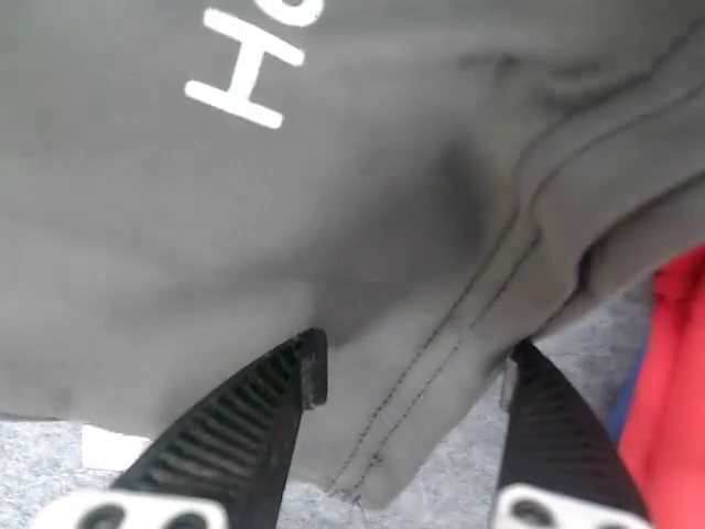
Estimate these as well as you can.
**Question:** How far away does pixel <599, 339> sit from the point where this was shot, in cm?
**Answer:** 14.8 cm

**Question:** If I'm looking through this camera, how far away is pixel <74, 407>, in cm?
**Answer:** 16.7 cm

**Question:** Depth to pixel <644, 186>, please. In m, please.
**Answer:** 0.109 m

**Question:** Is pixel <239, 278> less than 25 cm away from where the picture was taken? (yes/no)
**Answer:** yes

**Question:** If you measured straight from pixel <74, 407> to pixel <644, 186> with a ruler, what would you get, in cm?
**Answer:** 18.0 cm

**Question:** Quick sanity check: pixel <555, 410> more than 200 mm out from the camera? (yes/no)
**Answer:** no

